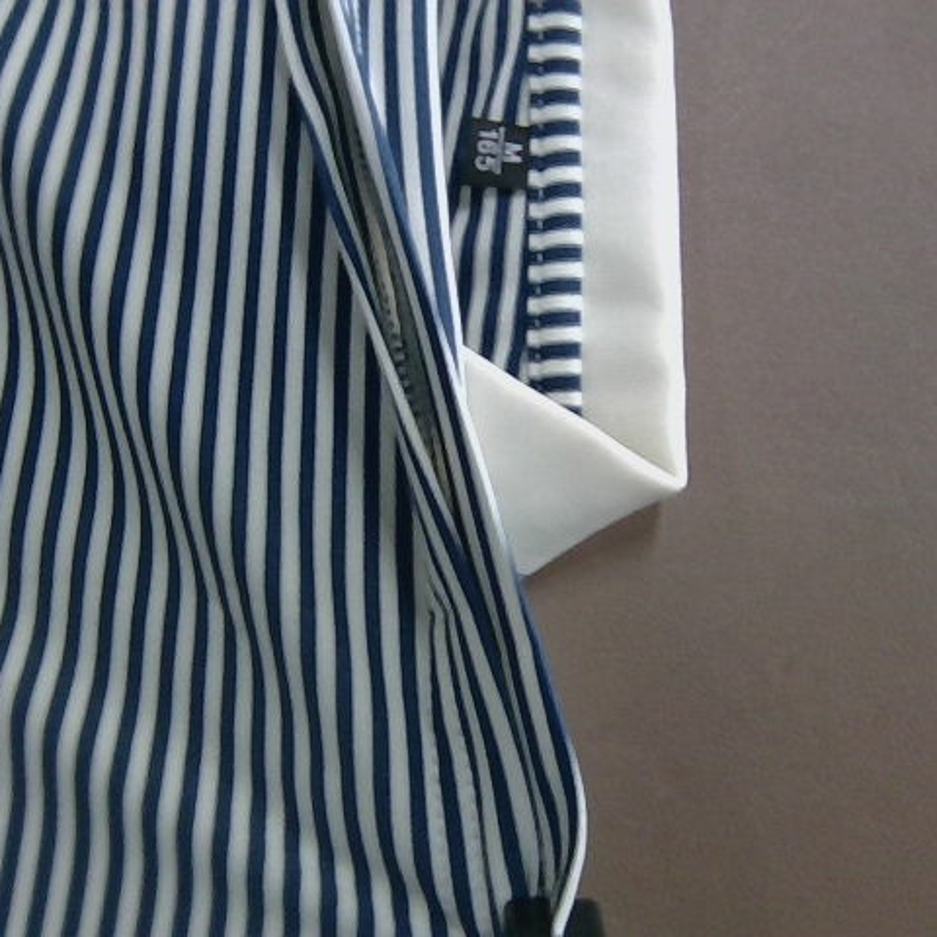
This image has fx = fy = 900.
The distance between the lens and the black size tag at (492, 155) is 0.187 m.
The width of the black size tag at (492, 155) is 0.015 m.
